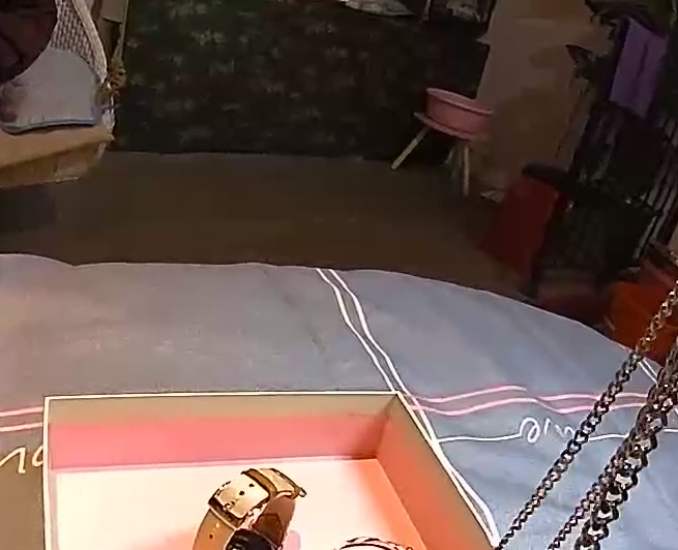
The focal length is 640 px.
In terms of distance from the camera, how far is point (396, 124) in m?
3.115

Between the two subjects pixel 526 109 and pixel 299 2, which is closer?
pixel 299 2

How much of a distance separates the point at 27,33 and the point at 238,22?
1098 mm

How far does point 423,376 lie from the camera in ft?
1.579

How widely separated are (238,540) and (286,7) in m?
2.600

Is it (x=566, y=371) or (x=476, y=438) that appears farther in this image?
(x=566, y=371)

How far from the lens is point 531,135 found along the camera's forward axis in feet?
10.134

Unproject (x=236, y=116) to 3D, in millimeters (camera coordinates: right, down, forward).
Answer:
(-415, -686, 2622)

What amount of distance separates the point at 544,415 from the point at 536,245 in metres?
1.816

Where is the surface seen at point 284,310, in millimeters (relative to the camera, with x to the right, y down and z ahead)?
(-45, 29, 519)

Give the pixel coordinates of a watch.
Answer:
[241,536]

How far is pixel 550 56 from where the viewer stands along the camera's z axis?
9.833 ft

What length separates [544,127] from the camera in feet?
9.927

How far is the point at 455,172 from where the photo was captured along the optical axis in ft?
10.230

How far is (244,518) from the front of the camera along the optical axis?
0.246 metres

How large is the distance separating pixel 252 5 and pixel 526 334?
88.86 inches

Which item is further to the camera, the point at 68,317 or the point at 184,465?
the point at 68,317

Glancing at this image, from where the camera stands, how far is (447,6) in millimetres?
3132

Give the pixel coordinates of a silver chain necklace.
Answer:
(653, 413)
